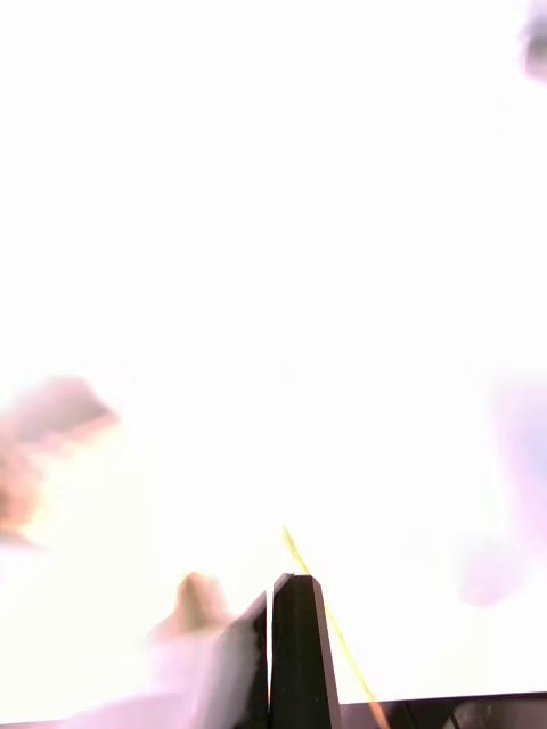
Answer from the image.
Input: I want to know how far the spot at pixel (280, 333) is from the spot at pixel (491, 550).
(A) 6.2 inches (B) 12.5 inches
Output: (A)
Input: I want to know how far the spot at pixel (434, 403) is from the spot at pixel (464, 236).
(A) 2.5 inches (B) 5.2 inches (C) 10.6 inches
Output: (A)
Input: I want to know how far the spot at pixel (277, 477) is from the spot at pixel (78, 326).
(A) 3.7 inches (B) 5.2 inches
Output: (A)
Input: i need the depth for the spot at pixel (280, 333)
(A) 6.1 inches (B) 15.2 inches (C) 3.9 inches (D) 9.6 inches
Output: (A)
Input: As seen in the photo, which lies farther from the camera: the spot at pixel (78, 326) or the spot at pixel (277, 477)?
(A) the spot at pixel (277, 477) (B) the spot at pixel (78, 326)
Output: (A)
